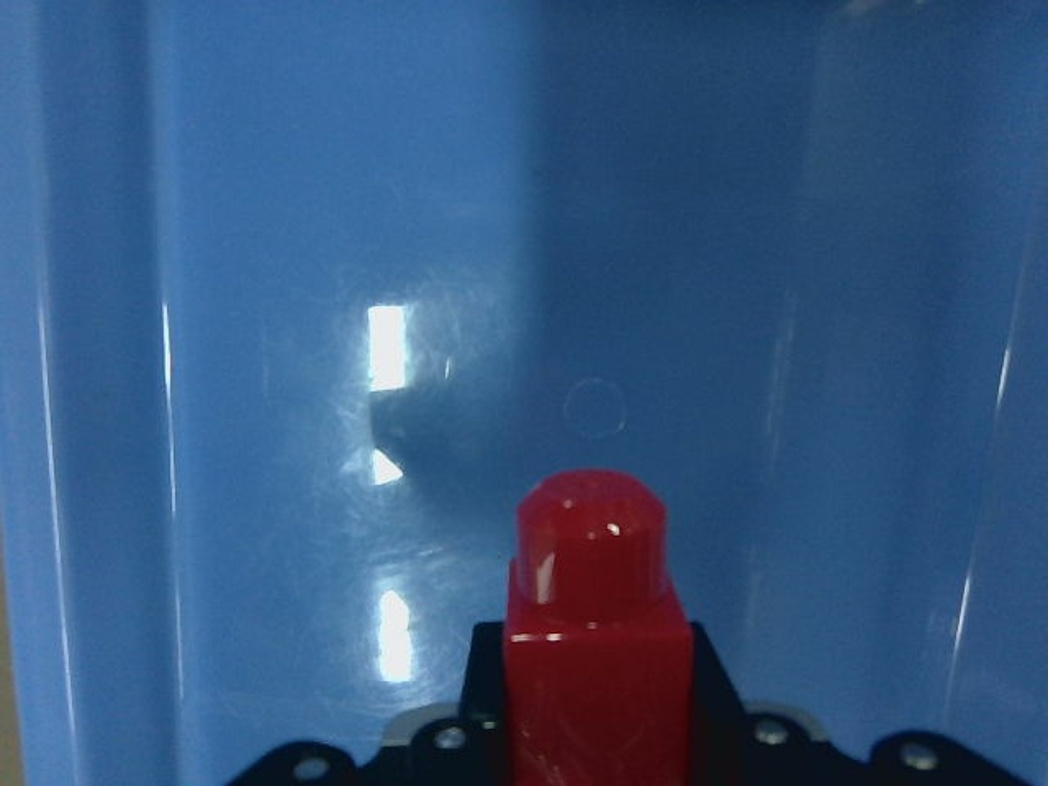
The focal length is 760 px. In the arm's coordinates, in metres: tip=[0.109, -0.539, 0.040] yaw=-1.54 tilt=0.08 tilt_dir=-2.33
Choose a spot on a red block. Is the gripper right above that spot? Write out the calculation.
Red block: pixel (598, 634)
Spot straight below the gripper: (587, 668)
Error right in the image ≈ -0.002 m
Error up in the image ≈ 0.024 m
Image right, in the arm's axes = (cos(yaw), sin(yaw)) = (cos(-1.54), sin(-1.54)) = (0.031, -1.000)
Image up, in the arm's axes = (-sin(yaw), cos(yaw)) = (1.000, 0.031)
Move = error right × image right + error up × image up = -0.002 × (0.031, -1.000) + 0.024 × (1.000, 0.031) = (0.024, 0.003) m
Target = tip + move = (0.109, -0.539) + (0.024, 0.003) = (0.133, -0.536) m
Length of the move = √(0.024² + 0.003²) = 0.024 m
Lined up (within 0.02 m)? 0.024 ≥ 0.02, so no
